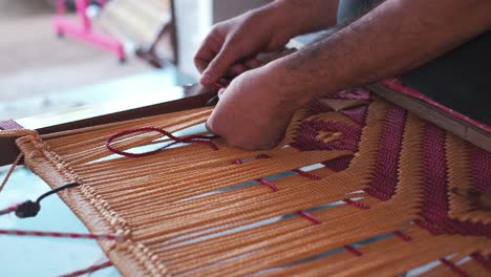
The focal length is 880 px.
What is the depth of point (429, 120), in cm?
115.9
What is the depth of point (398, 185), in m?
1.021
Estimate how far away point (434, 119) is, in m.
1.148
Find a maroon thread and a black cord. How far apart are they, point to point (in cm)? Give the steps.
Maroon thread: pixel (163, 132), depth ≈ 111.8 cm
Black cord: pixel (36, 205), depth ≈ 96.4 cm
Gap in the image plane ≈ 14.9 cm
Depth gap = 111.8 - 96.4 = 15.4 cm
Distance = √(gap in the image plane² + depth gap²) = √(14.9² + 15.4²) = 21.4 cm
